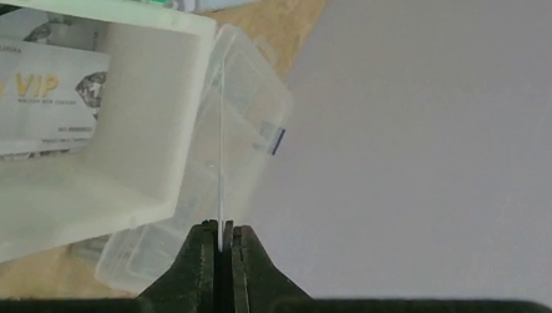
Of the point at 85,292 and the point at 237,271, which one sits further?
the point at 85,292

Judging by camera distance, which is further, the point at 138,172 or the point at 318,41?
the point at 318,41

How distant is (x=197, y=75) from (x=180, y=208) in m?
0.139

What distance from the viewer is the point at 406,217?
1.517 feet

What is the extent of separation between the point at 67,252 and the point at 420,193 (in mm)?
284

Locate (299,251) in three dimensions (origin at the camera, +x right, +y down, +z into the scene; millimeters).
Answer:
(19, 80, 473)

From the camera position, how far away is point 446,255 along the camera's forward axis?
440 mm

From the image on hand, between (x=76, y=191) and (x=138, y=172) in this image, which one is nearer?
(x=76, y=191)

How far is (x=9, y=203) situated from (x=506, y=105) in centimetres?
40.6

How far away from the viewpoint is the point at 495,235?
0.437 metres

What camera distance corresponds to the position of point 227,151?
43.5 centimetres

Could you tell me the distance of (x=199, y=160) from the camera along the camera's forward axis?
0.411 meters

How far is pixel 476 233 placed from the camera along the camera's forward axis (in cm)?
44.2

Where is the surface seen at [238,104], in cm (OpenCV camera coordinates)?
(-3.0, -4.2, 42.4)

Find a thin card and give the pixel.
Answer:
(222, 170)

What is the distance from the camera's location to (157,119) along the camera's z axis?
0.311 meters

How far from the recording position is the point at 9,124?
276 millimetres

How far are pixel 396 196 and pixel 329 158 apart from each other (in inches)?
2.75
